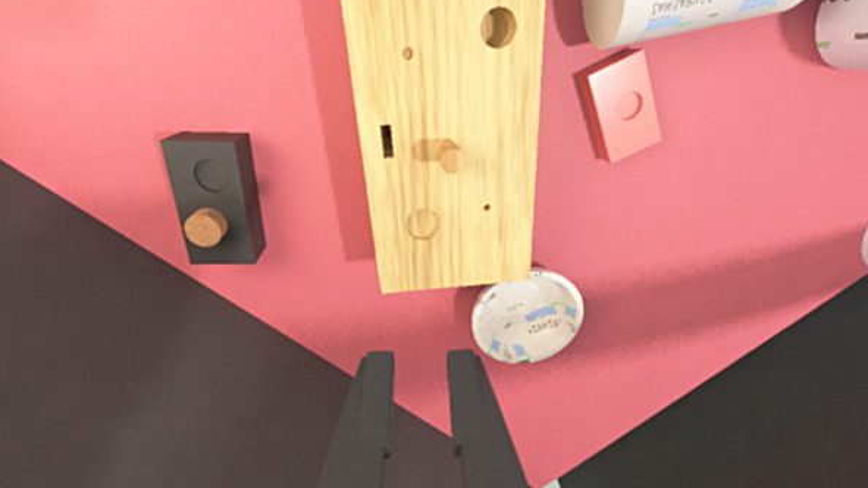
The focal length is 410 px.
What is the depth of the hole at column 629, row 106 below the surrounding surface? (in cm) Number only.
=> 0.4
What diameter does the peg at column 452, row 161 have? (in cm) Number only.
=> 1.3
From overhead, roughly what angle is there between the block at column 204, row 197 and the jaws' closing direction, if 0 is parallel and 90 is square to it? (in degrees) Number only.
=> 88
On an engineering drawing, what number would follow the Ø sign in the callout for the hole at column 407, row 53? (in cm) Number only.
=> 0.6
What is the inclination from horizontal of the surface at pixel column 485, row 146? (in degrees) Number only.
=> 0
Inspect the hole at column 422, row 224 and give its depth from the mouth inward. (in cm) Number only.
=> 0.5
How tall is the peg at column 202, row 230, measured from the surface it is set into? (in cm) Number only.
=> 1.2
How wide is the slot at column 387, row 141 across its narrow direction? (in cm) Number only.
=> 0.6
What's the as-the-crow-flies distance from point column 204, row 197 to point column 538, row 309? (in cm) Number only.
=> 26.4
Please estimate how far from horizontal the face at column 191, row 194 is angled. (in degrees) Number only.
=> 0
